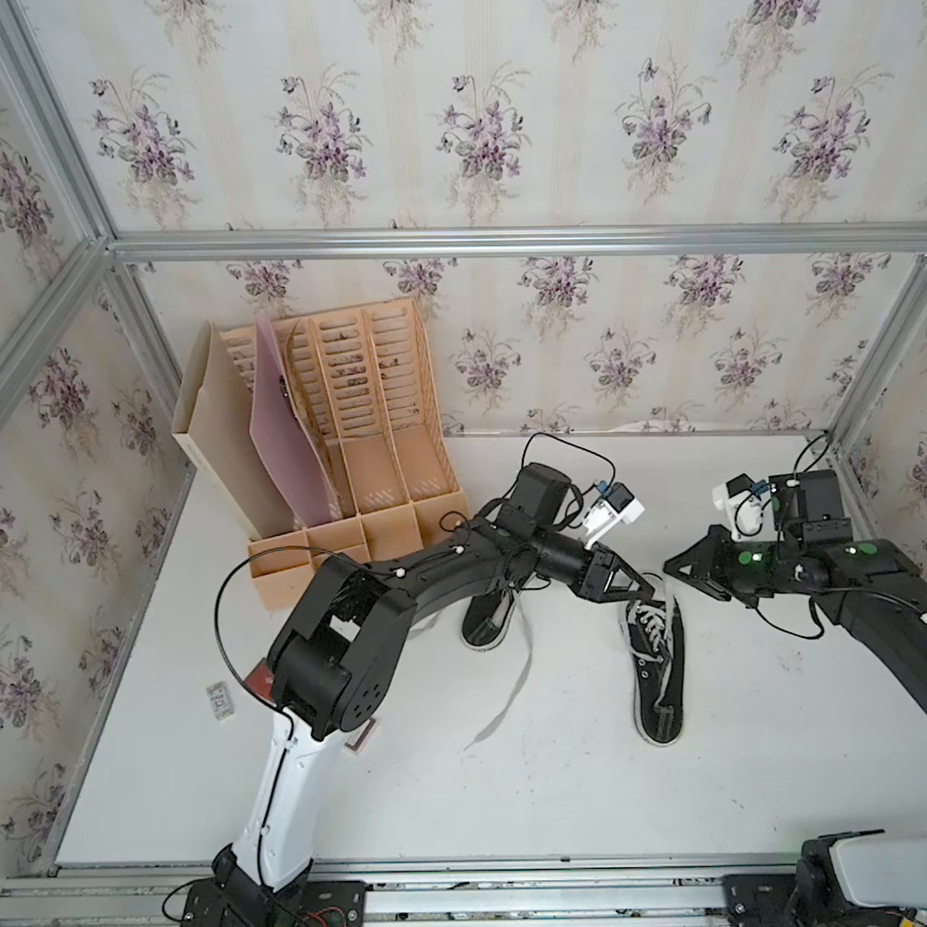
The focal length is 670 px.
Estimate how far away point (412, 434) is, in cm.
123.8
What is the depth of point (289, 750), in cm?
58.5
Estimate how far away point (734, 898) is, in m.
0.756
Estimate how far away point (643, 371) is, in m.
1.187
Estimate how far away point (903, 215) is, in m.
0.971
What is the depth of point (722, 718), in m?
0.901
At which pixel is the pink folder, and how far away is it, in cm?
(309, 497), 97.1 cm
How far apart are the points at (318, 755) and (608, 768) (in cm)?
42.6
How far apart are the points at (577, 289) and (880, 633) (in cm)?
70.0
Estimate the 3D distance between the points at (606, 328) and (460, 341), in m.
0.244
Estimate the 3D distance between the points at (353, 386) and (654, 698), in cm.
70.1
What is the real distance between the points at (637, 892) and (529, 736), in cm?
21.4
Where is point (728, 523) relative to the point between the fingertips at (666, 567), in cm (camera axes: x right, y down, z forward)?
4.8, -5.8, -8.5
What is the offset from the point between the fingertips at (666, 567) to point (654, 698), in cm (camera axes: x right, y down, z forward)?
-0.4, 17.7, 4.8
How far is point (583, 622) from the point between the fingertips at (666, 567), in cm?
19.7
